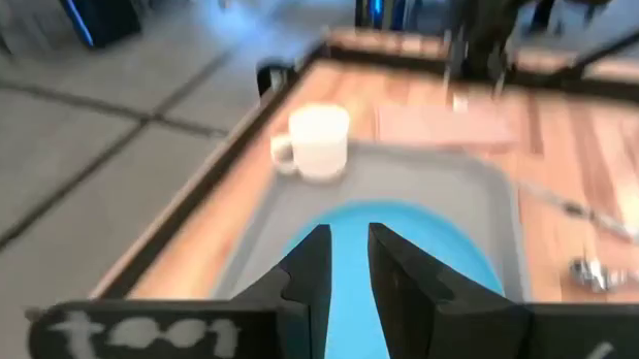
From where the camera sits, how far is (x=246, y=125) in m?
0.626

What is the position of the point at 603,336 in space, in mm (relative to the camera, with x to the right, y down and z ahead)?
(32, 18, 36)

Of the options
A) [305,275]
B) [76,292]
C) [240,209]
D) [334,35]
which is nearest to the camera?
[305,275]

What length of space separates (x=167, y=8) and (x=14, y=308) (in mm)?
3420

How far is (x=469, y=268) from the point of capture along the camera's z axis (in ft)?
1.317

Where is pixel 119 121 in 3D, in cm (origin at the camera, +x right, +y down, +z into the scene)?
(-135.6, -39.4, 225.8)

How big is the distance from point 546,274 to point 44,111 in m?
3.058

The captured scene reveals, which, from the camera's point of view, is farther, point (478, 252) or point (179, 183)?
point (179, 183)

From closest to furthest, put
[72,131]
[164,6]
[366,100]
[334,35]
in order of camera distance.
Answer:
1. [366,100]
2. [334,35]
3. [72,131]
4. [164,6]

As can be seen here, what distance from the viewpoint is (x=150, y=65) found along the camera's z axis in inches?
110.00

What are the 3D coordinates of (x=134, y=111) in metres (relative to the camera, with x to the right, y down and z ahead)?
(-1.283, -0.469, 2.318)

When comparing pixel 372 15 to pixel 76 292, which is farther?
pixel 372 15

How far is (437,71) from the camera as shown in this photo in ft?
2.452

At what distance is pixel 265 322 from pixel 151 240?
1.569 feet

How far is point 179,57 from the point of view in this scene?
287.5 cm

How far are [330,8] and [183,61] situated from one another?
1627 millimetres

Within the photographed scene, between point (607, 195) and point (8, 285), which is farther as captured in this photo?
point (8, 285)

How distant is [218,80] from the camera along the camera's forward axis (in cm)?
256.1

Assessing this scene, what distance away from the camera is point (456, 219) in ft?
1.539

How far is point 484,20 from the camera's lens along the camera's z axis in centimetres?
61.2

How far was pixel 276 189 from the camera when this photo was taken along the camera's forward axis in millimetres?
516

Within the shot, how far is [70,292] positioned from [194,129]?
1.122 metres

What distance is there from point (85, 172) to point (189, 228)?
6.006ft
